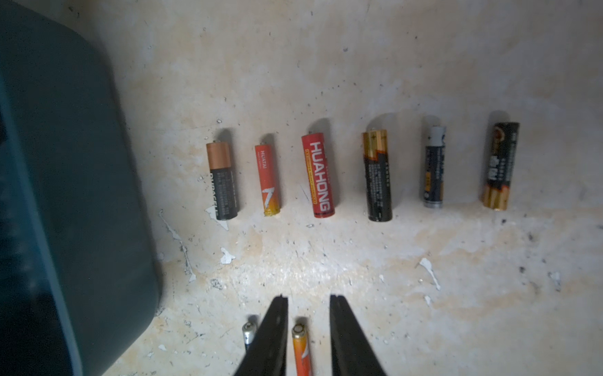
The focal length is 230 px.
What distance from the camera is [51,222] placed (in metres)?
0.12

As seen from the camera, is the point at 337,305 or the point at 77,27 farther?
the point at 77,27

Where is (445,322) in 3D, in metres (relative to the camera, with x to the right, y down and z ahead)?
(0.089, 0.078, 0.148)

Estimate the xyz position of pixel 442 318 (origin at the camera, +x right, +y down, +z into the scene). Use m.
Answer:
(0.088, 0.076, 0.148)

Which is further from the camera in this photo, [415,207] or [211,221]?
[211,221]

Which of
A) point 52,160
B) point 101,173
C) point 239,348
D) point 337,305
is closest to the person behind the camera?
point 337,305

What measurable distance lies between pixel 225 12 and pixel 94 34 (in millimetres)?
105

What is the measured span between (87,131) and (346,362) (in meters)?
0.19

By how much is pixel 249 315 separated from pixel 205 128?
0.432 ft

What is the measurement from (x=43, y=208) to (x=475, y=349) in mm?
255

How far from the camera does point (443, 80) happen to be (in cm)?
12.7

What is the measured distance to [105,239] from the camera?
5.80 inches

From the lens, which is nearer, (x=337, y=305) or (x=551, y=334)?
(x=337, y=305)

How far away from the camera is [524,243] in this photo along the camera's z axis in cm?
13.3

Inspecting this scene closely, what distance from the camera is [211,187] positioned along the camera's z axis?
16.4 centimetres

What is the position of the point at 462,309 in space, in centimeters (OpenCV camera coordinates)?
(9.8, 6.9, 14.5)

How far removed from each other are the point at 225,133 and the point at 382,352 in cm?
17.3

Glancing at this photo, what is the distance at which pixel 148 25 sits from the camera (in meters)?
0.15

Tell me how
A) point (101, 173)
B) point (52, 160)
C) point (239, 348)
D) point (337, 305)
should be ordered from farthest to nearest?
point (239, 348) → point (101, 173) → point (52, 160) → point (337, 305)

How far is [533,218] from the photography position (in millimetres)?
130

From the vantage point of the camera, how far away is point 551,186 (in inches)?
4.95

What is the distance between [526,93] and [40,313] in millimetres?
392

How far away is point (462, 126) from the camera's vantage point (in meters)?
0.13
